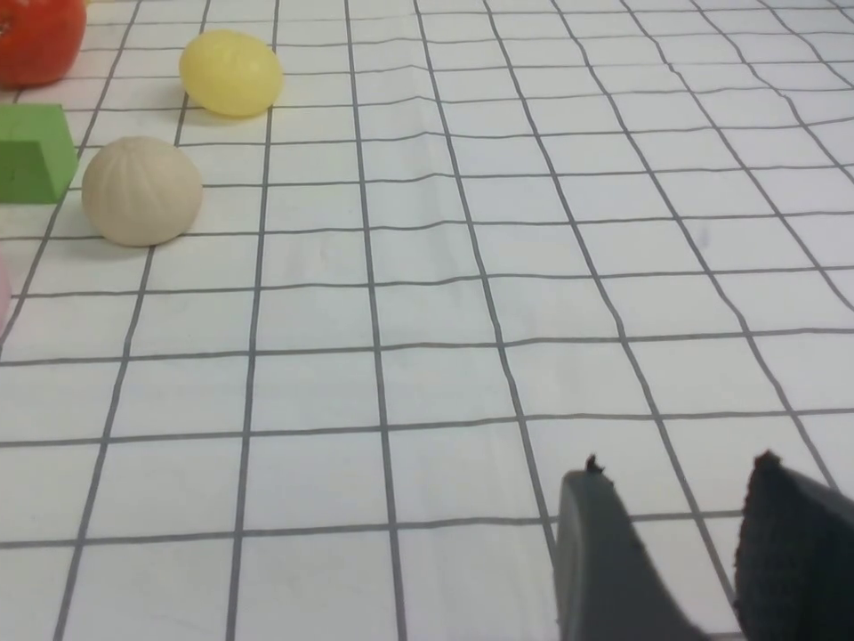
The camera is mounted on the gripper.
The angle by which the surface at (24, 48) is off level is 78°.
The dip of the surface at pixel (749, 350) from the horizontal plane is 0°.
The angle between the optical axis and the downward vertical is 48°.
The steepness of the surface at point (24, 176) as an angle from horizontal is 90°.
